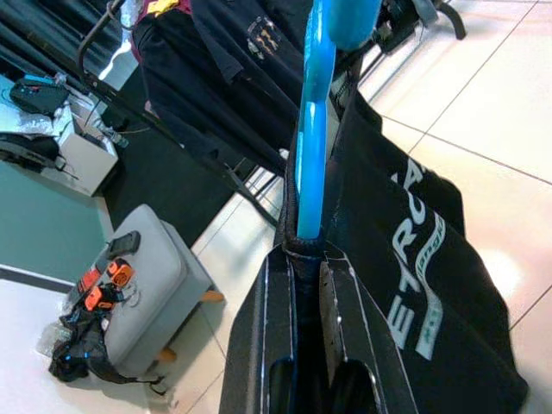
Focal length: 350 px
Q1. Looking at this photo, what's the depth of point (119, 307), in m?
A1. Approx. 1.185 m

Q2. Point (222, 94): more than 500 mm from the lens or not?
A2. Yes

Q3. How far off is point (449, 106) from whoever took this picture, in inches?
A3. Approx. 49.0 in

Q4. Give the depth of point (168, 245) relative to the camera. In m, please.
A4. Approx. 1.221 m

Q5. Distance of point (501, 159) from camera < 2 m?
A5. Yes

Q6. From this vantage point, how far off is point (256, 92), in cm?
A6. Approx. 108.0 cm

